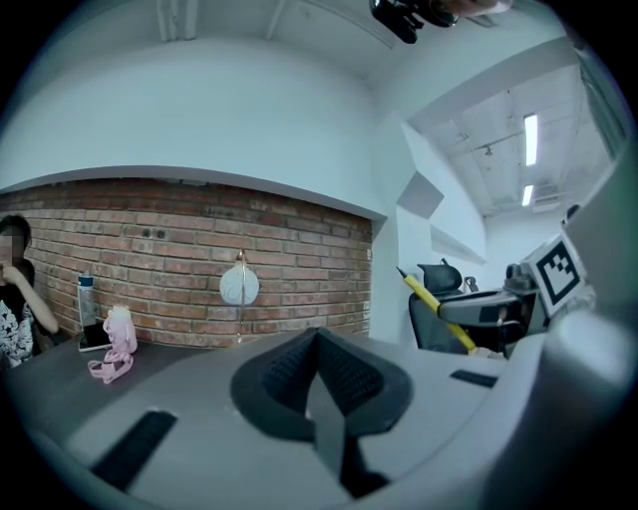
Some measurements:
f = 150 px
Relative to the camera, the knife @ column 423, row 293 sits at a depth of 18.7cm.
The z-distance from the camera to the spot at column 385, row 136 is 79.8cm.
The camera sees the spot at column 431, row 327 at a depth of 57.5cm.
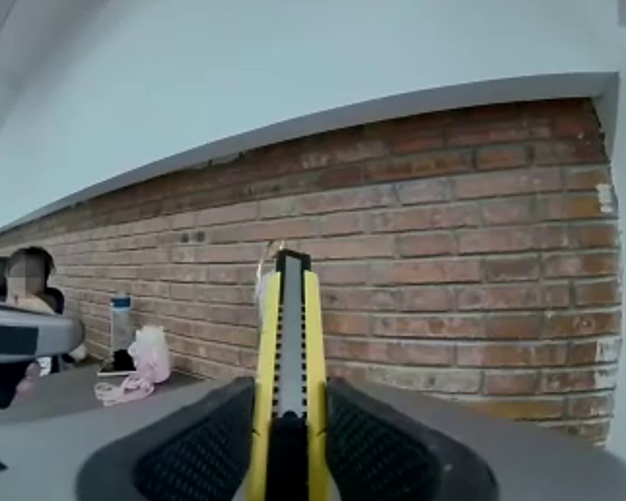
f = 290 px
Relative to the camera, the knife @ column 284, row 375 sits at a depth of 11.3cm.
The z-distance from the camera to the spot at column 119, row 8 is 104.9cm.
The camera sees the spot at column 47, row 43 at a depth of 162.4cm.
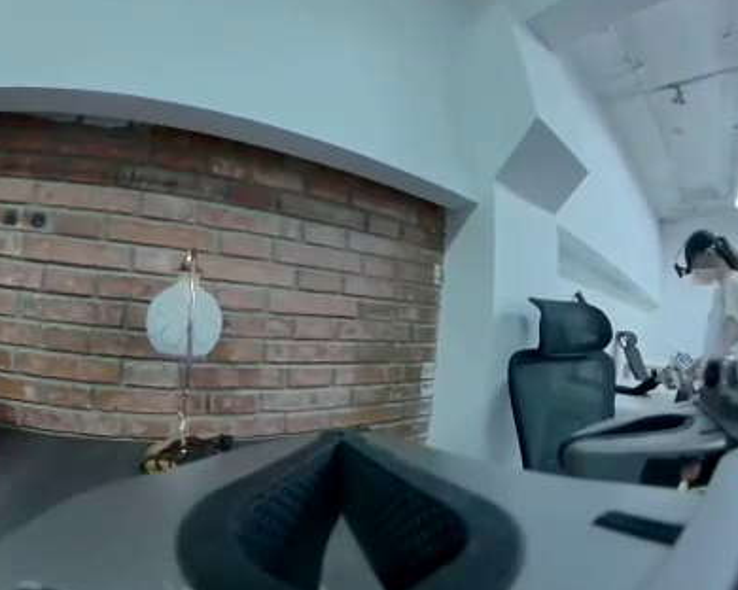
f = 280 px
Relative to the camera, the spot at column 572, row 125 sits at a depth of 78.2cm.
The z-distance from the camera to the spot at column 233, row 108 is 44.4cm.
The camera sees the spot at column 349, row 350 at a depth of 73.0cm.
